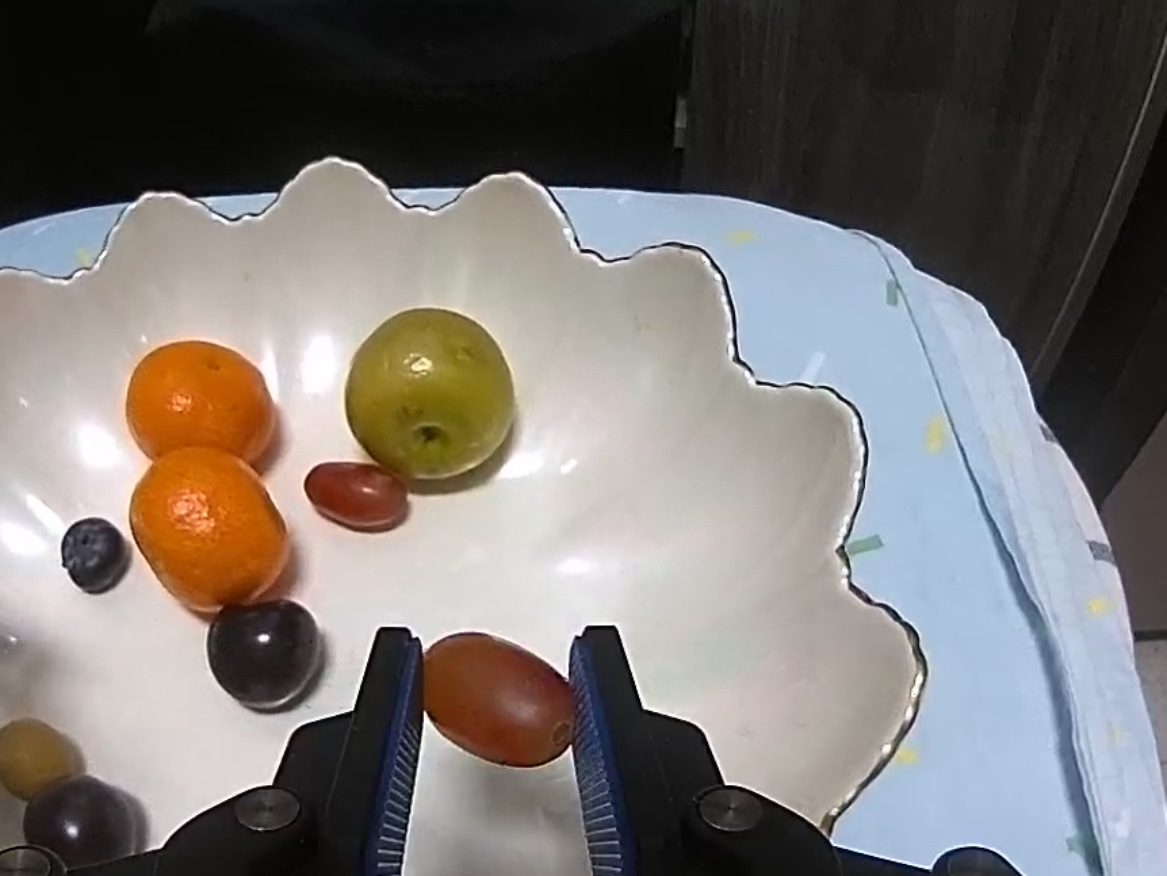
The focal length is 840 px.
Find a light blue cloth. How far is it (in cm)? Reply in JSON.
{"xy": [1026, 756], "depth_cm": 17.8}
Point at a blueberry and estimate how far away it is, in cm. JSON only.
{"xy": [267, 651], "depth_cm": 19.1}
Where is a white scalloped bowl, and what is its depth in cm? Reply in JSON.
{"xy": [673, 498], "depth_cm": 21.5}
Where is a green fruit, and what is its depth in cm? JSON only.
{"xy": [425, 382], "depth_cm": 22.1}
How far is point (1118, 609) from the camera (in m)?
0.207
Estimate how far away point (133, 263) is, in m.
0.255
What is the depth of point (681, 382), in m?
0.216
